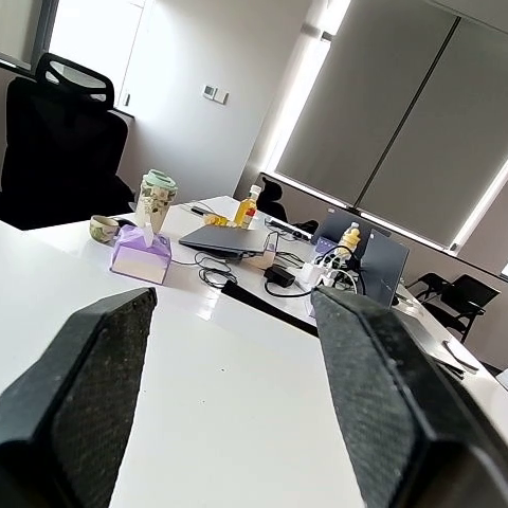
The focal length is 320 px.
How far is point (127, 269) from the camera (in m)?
0.579
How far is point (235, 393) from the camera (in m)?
0.415
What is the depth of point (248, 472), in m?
0.319
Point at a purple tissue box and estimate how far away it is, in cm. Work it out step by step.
Location: (135, 259)
Endpoints: (114, 246), (170, 261)
Size in pixels = √((170 - 114)² + (261 - 246)²) = 58 px
Real size ≈ 10.1 cm
Distance = focal length · real size / size in pixels = 320 · 10.1 / 58 = 55.7 cm
